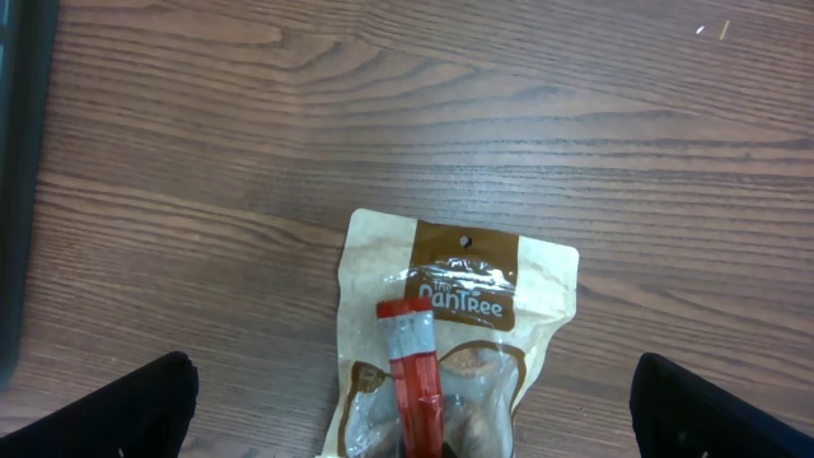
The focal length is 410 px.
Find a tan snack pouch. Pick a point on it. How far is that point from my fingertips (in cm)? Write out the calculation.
Where the fingertips would meet: at (404, 376), depth ~ 9.5 cm
Tan snack pouch: at (496, 277), depth ~ 26.5 cm
Ahead = object depth - fingertip depth = 26.5 - 9.5 = 17.0 cm
Right of the fingertips ~ 5.7 cm
Down from the fingertips ~ -0.3 cm
Total distance = sqrt(ahead**2 + right**2 + down**2) = sqrt(17.0**2 + 5.7**2 + (-0.3)**2) = 17.9 cm
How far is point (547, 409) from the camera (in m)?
0.29
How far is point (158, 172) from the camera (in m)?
0.27
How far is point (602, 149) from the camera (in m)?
0.28
